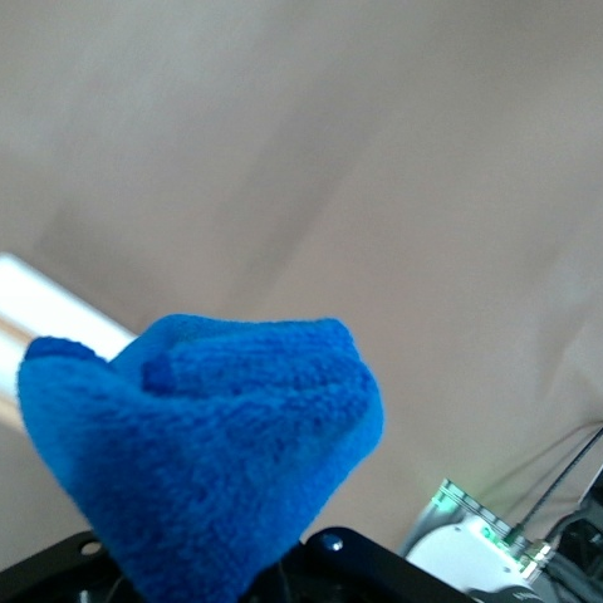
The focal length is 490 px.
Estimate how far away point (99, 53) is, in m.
0.443
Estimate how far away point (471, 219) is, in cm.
60.8
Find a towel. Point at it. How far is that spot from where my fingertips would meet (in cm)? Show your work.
Where the fingertips would meet: pixel (227, 491), depth ≈ 16.4 cm
Towel: pixel (202, 454), depth ≈ 7.5 cm
Forward = object depth - fingertip depth = 7.5 - 16.4 = -8.9 cm
Right of the fingertips ≈ 0.2 cm
Down from the fingertips ≈ -3.9 cm
Straight-line distance = √(forward² + right² + down²) = √((-8.9)² + 0.2² + (-3.9)²) = 9.7 cm
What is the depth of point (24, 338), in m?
0.358
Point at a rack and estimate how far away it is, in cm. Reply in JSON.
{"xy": [3, 333], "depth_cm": 35.3}
